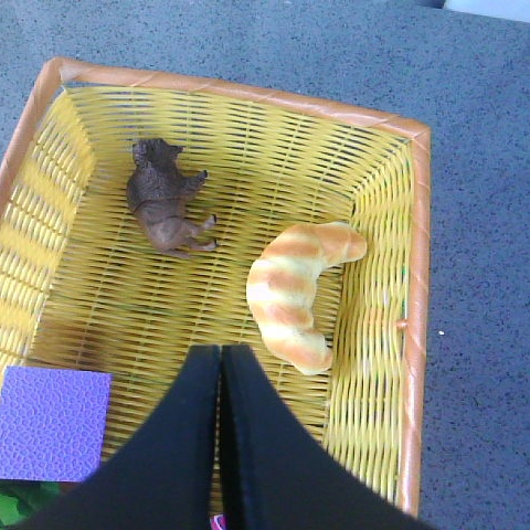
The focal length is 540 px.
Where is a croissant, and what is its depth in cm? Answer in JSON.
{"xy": [283, 276], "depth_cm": 36.9}
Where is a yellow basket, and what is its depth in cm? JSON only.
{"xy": [64, 286], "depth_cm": 39.8}
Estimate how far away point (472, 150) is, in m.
0.466
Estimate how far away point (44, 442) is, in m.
0.306
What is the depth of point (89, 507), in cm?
5.9
